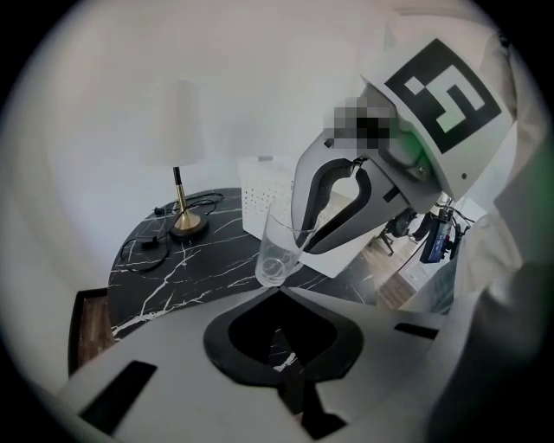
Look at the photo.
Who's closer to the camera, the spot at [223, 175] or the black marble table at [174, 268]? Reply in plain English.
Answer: The closer one is the black marble table at [174, 268].
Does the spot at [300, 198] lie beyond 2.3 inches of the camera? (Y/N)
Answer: Y
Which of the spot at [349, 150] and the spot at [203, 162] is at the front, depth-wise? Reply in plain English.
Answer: Closer: the spot at [349, 150]
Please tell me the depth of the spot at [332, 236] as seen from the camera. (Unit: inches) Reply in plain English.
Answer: Close to 4.4 inches.
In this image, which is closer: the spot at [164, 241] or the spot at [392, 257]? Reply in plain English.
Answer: The spot at [164, 241] is nearer the lens.
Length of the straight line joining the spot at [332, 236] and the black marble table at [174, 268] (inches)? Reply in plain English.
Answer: About 13.5 inches apart.
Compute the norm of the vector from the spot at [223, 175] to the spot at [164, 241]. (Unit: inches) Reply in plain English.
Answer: Roughly 16.6 inches.
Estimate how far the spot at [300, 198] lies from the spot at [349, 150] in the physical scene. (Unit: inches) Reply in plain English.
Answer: Close to 2.3 inches.
